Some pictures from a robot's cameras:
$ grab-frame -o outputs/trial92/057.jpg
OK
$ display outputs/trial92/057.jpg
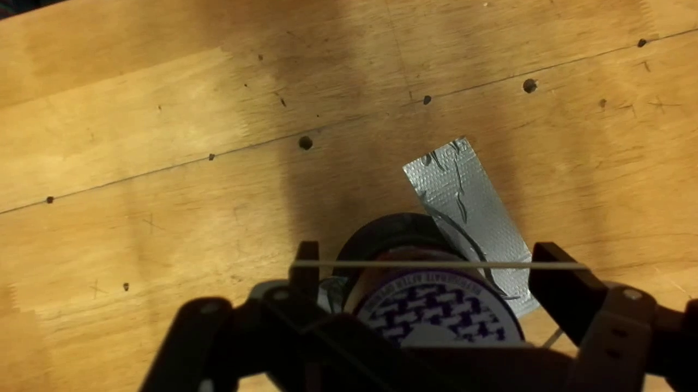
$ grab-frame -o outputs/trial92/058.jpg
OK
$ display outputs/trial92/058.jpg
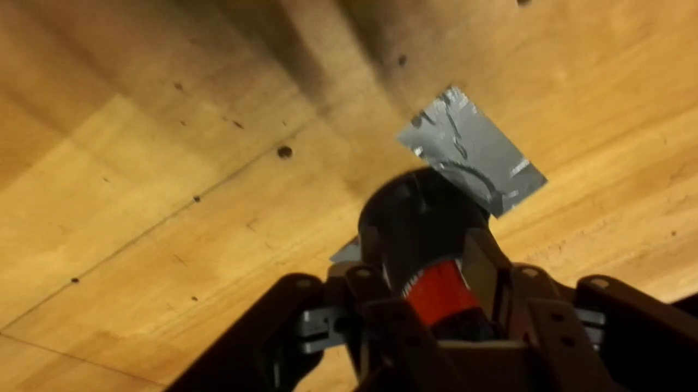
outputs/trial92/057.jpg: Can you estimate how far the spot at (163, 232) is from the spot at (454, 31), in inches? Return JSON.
{"estimate_in": 9.8}
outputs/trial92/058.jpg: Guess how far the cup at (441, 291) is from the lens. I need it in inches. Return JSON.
{"estimate_in": 8.9}
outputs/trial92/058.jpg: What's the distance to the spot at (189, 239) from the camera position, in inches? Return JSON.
{"estimate_in": 11.4}
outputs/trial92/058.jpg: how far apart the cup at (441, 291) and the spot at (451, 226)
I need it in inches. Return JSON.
{"estimate_in": 1.8}
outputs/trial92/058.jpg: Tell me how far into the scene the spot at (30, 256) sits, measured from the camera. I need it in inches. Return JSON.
{"estimate_in": 11.0}
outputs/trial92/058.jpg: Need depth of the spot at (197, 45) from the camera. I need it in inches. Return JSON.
{"estimate_in": 7.9}
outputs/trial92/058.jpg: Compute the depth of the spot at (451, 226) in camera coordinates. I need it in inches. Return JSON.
{"estimate_in": 10.0}
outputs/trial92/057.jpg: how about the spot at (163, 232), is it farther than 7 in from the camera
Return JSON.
{"estimate": true}
